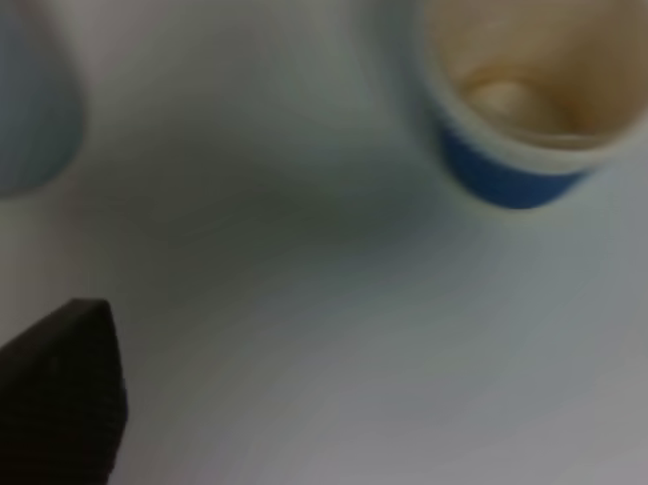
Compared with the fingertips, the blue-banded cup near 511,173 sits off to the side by 1.0 in to the right.
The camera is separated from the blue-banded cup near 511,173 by 9.9 in.
